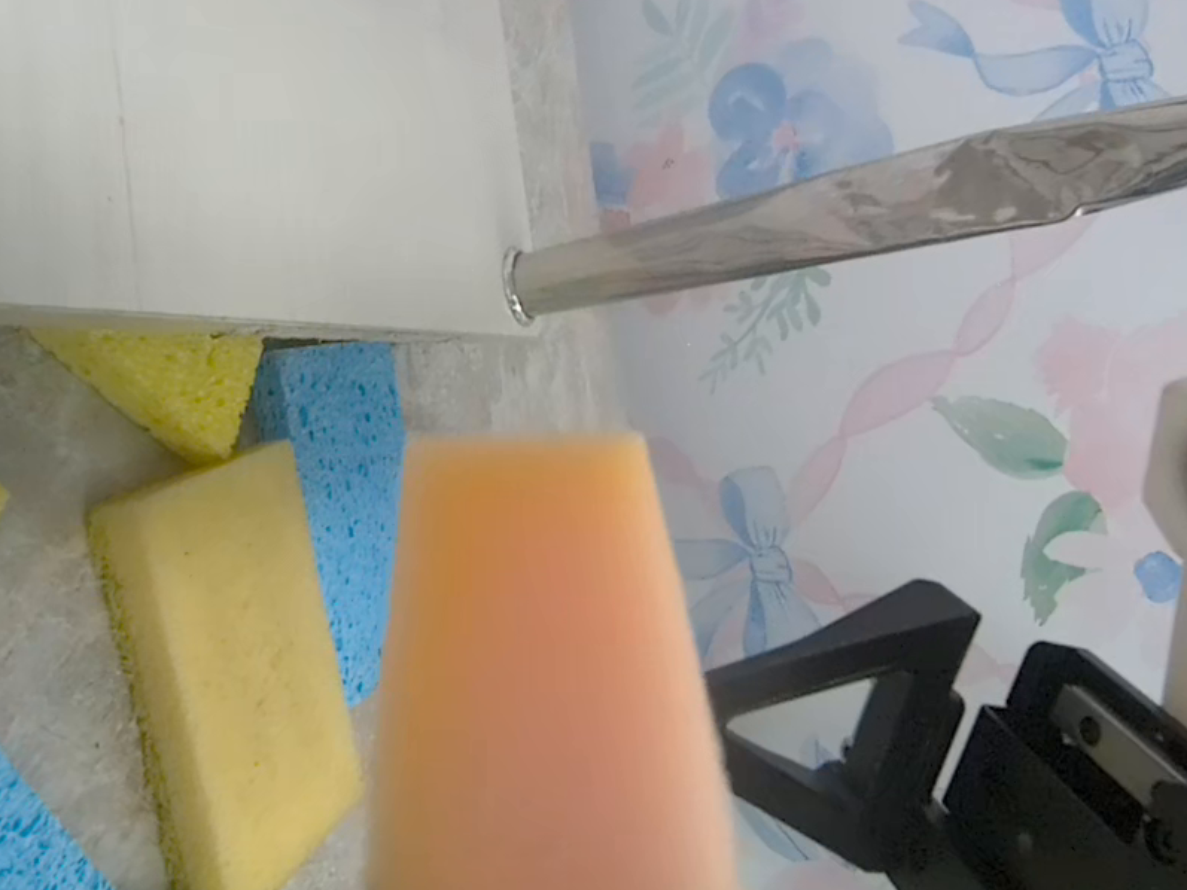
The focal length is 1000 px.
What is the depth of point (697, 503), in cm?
77.2
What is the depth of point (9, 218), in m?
0.19
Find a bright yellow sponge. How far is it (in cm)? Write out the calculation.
Pixel: (195, 543)
Endpoints: (186, 474), (282, 883)
Size in the image = sqrt((282 - 186)**2 + (883 - 474)**2) = 420 px
Actual size ~ 11.6 cm
Distance = focal length * actual size / size in the image = 1000 * 11.6 / 420 = 27.6 cm
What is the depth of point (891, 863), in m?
0.24
